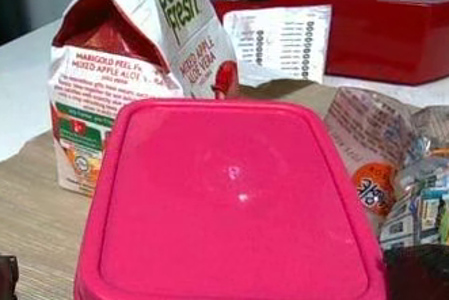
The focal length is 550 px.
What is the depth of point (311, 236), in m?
0.11
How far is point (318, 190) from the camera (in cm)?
12.8
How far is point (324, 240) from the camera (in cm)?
11.2
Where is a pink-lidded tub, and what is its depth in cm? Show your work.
Position in the image: (233, 285)
Edges: (73, 289), (385, 289)
Size in the image = 385 - 73 = 312 px
True size: about 5.9 cm
Distance from the camera = focal length * true size / size in the image = 550 * 5.9 / 312 = 10.4 cm
